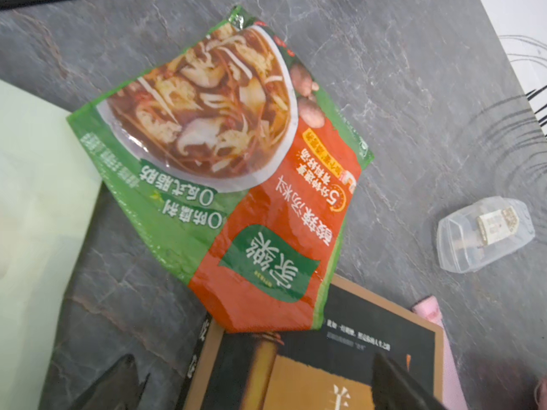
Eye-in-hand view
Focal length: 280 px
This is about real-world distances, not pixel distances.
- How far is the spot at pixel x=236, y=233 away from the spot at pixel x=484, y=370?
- roughly 23.6 cm
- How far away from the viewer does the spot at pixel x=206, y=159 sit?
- That's 12.0 cm.
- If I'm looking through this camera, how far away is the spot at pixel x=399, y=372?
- Depth: 8.4 cm.
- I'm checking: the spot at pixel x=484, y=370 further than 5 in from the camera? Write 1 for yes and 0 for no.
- 1
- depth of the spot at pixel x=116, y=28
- About 13.1 cm.
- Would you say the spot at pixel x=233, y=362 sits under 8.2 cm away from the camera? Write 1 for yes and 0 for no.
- 0
